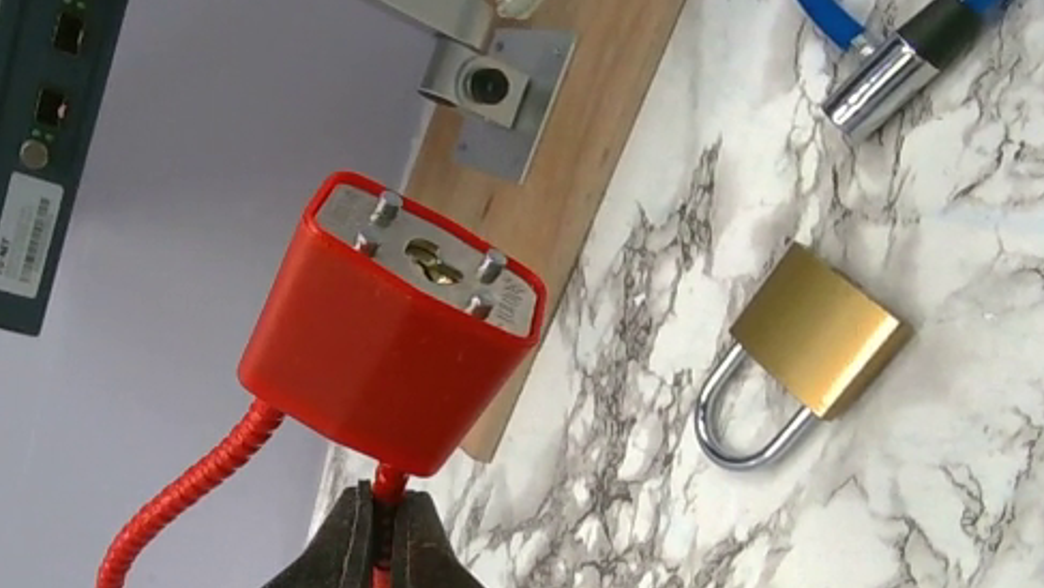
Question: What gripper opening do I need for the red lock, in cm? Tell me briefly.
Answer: It's about 3.2 cm across.

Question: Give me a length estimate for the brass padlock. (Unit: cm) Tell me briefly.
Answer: Best guess, 9.7 cm.

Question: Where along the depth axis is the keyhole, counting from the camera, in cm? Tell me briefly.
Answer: Approximately 10.9 cm.

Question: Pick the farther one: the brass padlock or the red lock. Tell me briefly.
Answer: It's the brass padlock.

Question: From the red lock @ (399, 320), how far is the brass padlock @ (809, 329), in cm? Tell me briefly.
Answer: My estimate is 30.2 cm.

